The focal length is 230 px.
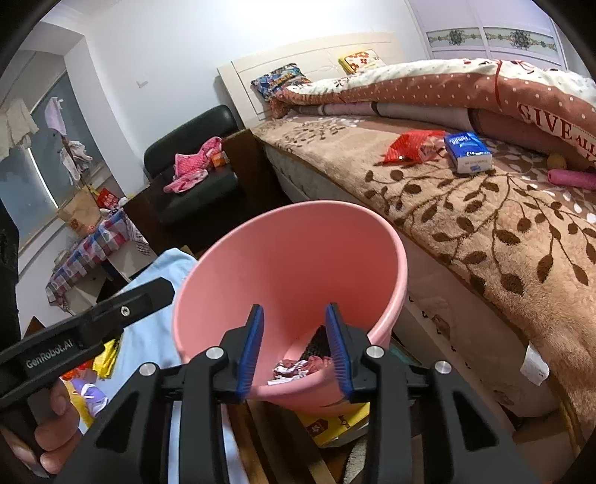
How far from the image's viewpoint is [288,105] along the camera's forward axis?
1.270 m

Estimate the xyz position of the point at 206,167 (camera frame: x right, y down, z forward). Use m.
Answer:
(-0.615, -0.581, 1.405)

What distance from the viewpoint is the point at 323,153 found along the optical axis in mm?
486

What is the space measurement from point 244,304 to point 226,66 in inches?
73.29

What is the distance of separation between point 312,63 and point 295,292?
192.9 centimetres

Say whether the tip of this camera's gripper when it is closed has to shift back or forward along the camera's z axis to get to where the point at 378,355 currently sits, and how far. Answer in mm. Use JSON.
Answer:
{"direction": "back", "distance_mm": 54}

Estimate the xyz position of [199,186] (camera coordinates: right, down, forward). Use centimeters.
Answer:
(-58.2, -40.0, 125.3)

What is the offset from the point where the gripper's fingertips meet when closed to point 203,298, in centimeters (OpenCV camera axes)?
(-10.7, 1.5, 11.4)

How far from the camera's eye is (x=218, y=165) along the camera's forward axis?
1.416 metres

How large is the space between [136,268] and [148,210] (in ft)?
1.752

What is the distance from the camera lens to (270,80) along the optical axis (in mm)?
1343

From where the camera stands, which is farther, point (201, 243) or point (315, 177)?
point (201, 243)

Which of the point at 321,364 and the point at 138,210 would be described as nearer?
the point at 321,364

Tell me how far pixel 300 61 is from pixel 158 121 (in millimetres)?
1263

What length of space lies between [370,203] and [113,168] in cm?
210.7

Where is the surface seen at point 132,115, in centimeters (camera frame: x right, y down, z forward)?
(-138.3, -115.9, 130.0)

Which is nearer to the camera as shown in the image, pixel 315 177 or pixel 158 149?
pixel 315 177

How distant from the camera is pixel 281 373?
11.79 inches

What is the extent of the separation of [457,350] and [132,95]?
2.382 m

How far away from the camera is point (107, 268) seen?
1675 mm

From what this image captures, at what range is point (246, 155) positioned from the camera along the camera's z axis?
3.846 feet

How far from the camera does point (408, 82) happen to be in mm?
345

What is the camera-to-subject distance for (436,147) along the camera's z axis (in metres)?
0.276

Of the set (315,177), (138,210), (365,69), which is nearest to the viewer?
(315,177)

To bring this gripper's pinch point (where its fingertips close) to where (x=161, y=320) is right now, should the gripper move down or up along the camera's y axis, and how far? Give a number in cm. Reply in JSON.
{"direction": "down", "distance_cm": 5.0}

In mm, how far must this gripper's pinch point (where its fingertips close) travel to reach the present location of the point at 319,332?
264

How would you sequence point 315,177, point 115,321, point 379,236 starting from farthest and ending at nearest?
point 315,177, point 379,236, point 115,321
